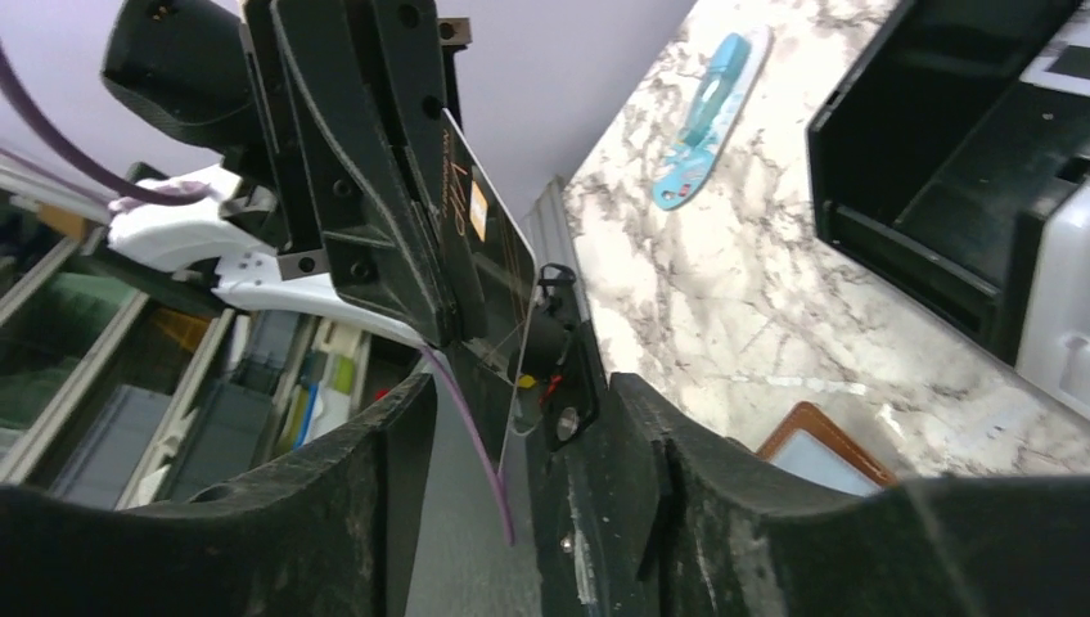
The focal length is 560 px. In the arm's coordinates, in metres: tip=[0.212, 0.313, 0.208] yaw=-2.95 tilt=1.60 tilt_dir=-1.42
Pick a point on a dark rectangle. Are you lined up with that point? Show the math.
Dark rectangle: pixel (1064, 64)
Spot straight below the gripper: (523, 380)
Gap right in the image ≈ 0.149 m
Gap up in the image ≈ 0.157 m
Image right, in the arm's axes = (cos(yaw), sin(yaw)) = (cos(-2.95), sin(-2.95)) = (-0.982, -0.190)
Image up, in the arm's axes = (-sin(yaw), cos(yaw)) = (0.190, -0.982)
Move = gap right × image right + gap up × image up = 0.149 × (-0.982, -0.190) + 0.157 × (0.190, -0.982) = (-0.116, -0.182) m
Goal = tip + move = (0.212, 0.313) + (-0.116, -0.182) = (0.096, 0.131) m
Length of the move = √((-0.116)² + (-0.182)²) = 0.216 m
Lined up (within 0.02 m)? 0.216 ≥ 0.02, so no
